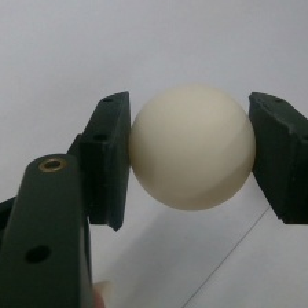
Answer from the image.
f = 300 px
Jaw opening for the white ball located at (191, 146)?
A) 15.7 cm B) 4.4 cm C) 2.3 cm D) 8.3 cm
B)
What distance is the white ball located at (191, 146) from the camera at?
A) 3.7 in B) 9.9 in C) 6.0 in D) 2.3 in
A)
